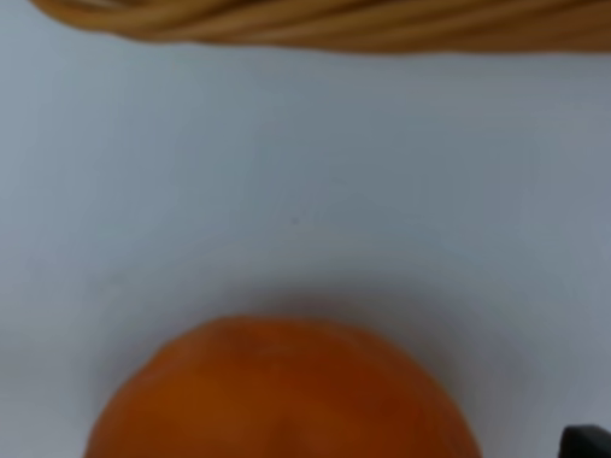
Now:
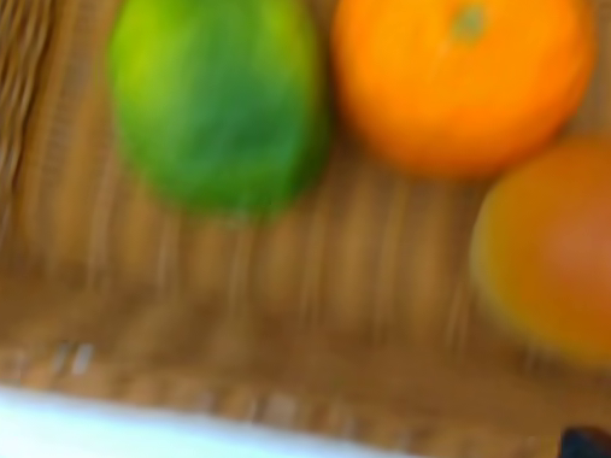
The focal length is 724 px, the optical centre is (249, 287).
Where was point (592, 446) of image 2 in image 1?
on the gripper
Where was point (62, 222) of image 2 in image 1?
out of view
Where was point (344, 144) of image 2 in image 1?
out of view
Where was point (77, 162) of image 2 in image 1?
out of view
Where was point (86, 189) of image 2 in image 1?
out of view
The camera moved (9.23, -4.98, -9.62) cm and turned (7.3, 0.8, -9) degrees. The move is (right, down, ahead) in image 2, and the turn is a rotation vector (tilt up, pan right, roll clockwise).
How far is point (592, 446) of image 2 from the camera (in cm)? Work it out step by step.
In image 1: it moves with the camera, so can't triangulate
Depth by eye: about 10.6 cm
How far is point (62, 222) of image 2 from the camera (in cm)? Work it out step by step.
In image 1: out of view, so can't triangulate
Depth by eye: about 27.1 cm
